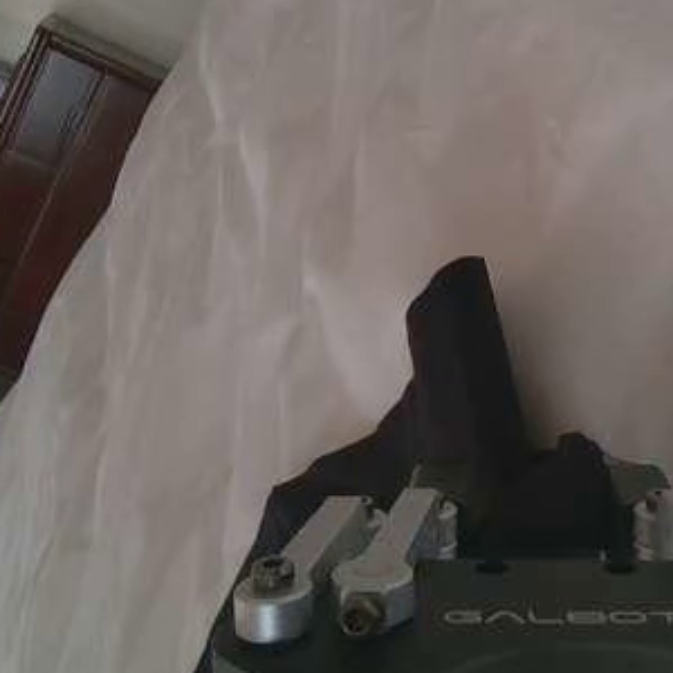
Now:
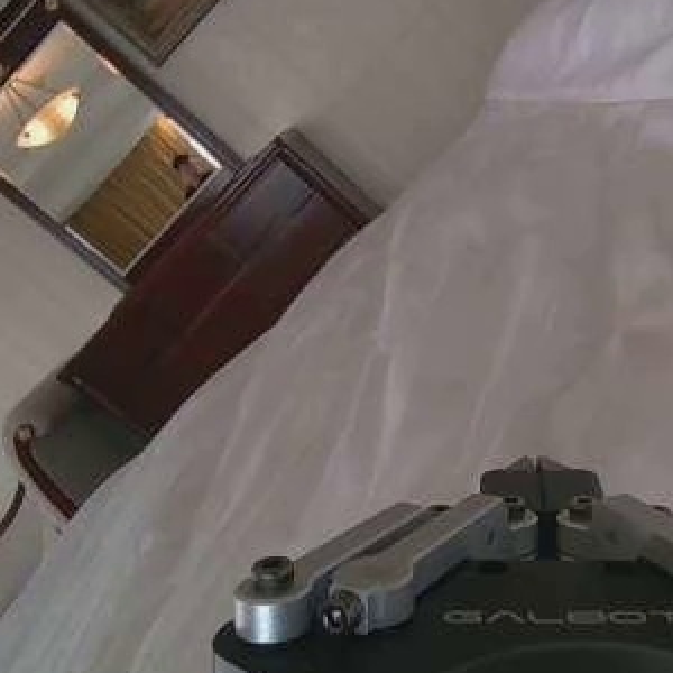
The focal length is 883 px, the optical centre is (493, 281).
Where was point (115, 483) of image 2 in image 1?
[9, 404]
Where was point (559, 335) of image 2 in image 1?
[391, 21]
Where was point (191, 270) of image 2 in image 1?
[0, 194]
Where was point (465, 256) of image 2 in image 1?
[278, 25]
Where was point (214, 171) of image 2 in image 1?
out of view
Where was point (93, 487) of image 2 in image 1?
out of view
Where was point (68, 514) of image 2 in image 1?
out of view
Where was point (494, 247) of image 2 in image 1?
[304, 1]
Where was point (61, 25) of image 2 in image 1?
out of view
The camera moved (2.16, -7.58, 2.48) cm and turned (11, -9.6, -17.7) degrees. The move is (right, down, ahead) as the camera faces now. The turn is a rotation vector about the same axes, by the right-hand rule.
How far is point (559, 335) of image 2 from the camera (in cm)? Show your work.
Same point in image 1: (391, 21)
Lens distortion: small
Corrected for the turn = (391, 21) rotated by (-11, 9.6, 17.7) degrees = (594, 200)
Parallax in y = 200 - 335 = -135 px
Pixels from centre = 200 - 281 = -81 px
Depth = (focal length * move down - pixels from centre * move ahead) / parallax = (883 * (-7.58) - (-81) * 2.48) / (-135) = (-6693.14 - (-200.88)) / (-135) = -6492.26 / (-135) = 48.1 cm
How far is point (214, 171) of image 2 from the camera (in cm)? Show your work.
Same point in image 1: out of view, so can't triangulate
Depth by eye ~ 340.0 cm
